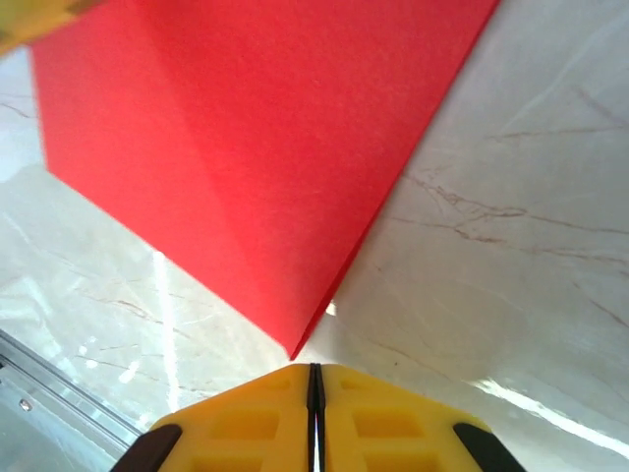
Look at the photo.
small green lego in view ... No
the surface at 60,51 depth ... 4 inches
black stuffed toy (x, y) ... Not visible
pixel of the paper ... 245,147
